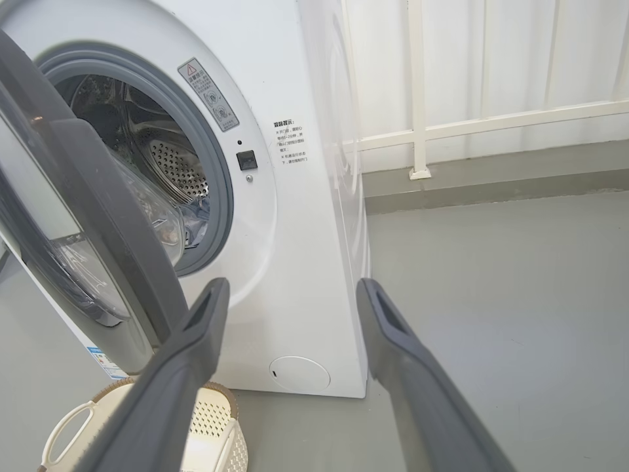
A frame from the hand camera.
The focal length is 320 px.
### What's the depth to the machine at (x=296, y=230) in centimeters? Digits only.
38

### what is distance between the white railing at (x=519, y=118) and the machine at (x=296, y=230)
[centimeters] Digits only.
95

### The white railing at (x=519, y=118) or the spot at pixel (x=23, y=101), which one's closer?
spot at pixel (x=23, y=101)

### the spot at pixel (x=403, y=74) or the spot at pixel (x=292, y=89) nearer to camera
spot at pixel (x=292, y=89)

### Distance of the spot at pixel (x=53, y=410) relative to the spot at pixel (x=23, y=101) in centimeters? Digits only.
80

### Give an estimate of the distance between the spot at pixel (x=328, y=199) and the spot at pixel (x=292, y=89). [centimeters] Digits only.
12

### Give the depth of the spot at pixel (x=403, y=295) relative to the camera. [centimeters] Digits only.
76

